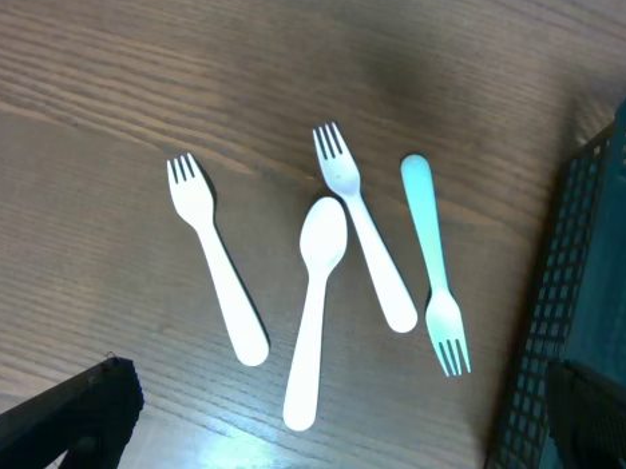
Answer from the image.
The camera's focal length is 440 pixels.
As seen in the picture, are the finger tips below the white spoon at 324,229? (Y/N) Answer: Y
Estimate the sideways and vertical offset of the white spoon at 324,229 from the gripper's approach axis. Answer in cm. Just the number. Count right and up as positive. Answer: -0.8, -6.5
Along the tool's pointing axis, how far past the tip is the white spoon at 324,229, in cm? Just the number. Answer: 20.9
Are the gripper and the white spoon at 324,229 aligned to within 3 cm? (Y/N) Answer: N
